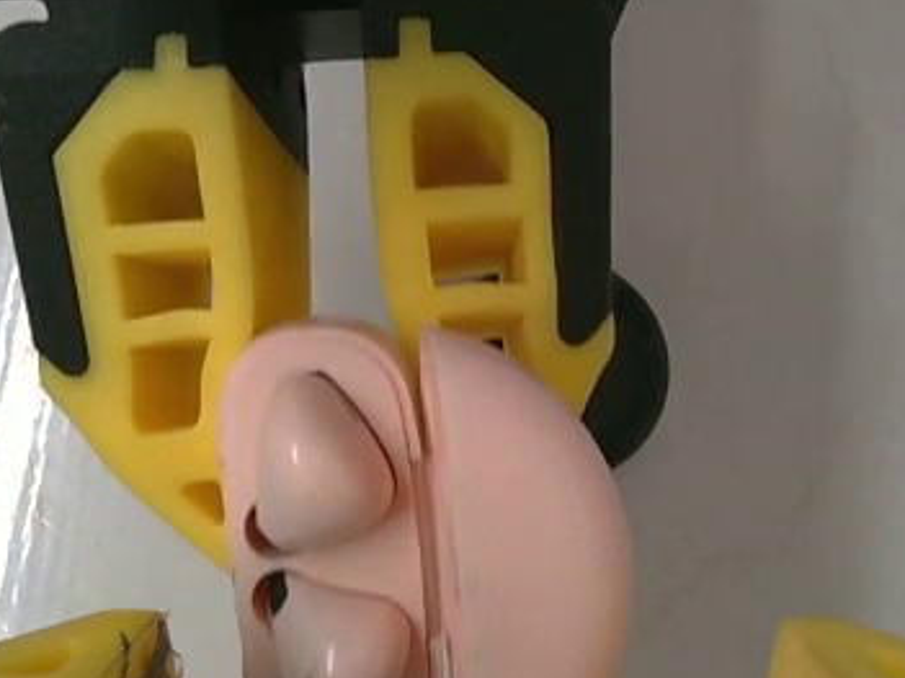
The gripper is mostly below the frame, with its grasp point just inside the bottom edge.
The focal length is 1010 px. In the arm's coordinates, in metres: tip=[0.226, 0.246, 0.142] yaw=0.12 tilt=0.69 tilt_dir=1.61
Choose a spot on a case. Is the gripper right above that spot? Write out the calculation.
Case: at (522, 583)
Going straight down, the gripper lands at: (470, 662)
Gap right in the picture ≈ 0.003 m
Gap up in the picture ≈ 0.008 m
Picture right, in the arm's axes = (cos(yaw), sin(yaw)) = (cos(0.12), sin(0.12)) = (0.993, 0.120)
Picture up, in the arm's axes = (-sin(yaw), cos(yaw)) = (-0.120, 0.993)
Move = gap right * picture right + gap up * picture up = 0.003 * (0.993, 0.120) + 0.008 * (-0.120, 0.993) = (0.002, 0.008) m
Target = tip + move = (0.226, 0.246) + (0.002, 0.008) = (0.228, 0.254) m
Distance to move = sqrt(0.002^2 + 0.008^2) = 0.008 m
Lined up (within 0.02 m)? 0.008 < 0.02, so yes
